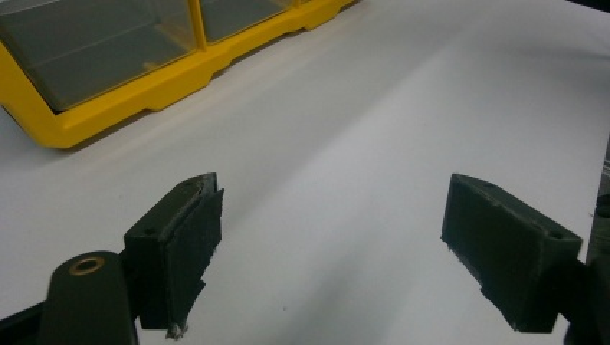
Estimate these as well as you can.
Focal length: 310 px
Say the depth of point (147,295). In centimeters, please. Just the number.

6.6

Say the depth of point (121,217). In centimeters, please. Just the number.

19.3

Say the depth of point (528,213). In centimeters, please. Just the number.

7.3

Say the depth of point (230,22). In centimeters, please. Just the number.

27.4

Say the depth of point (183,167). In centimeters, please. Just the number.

22.0

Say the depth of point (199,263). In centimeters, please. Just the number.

8.0

